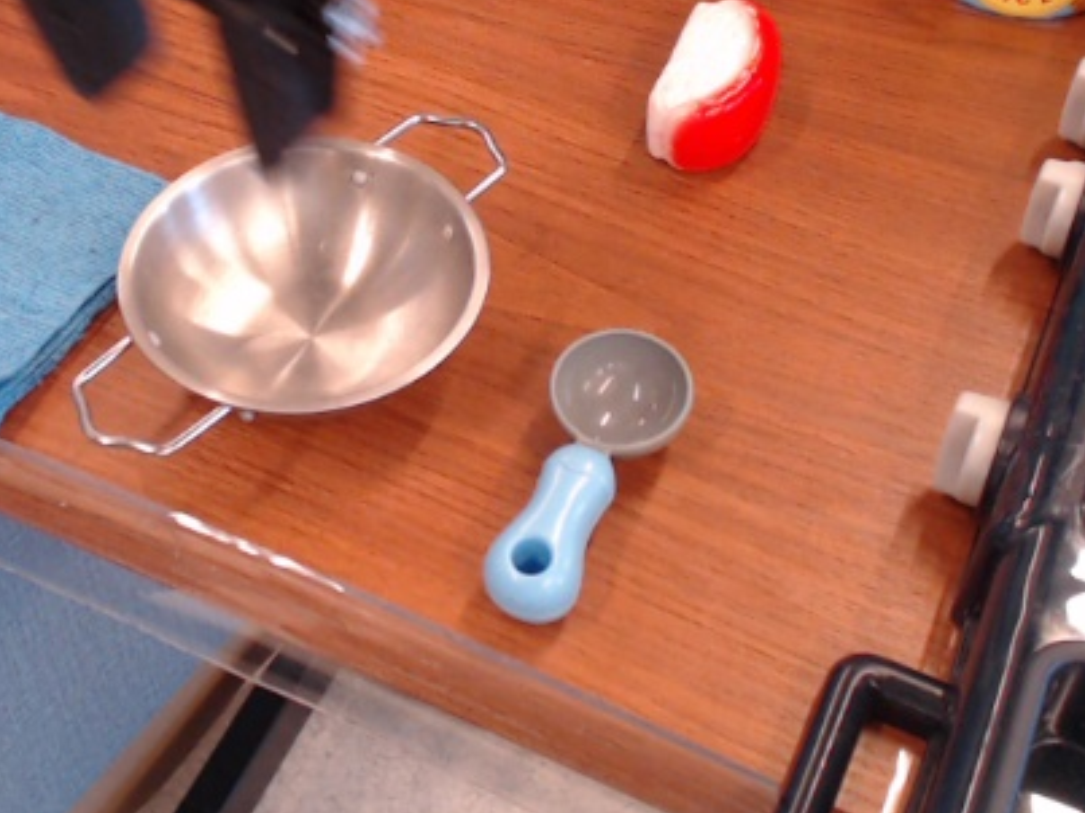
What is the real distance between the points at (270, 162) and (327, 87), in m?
0.02
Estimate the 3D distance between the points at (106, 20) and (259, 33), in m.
0.07
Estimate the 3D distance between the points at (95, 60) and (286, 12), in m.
0.08
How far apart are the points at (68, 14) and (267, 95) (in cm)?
6.2
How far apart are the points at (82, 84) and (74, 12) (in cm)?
2.0
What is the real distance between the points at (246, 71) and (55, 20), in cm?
5.9
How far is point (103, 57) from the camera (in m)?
0.38
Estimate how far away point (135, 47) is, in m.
0.39
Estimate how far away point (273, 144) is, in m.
0.35
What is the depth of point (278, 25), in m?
0.32
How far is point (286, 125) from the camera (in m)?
0.34
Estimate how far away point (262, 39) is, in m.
0.32
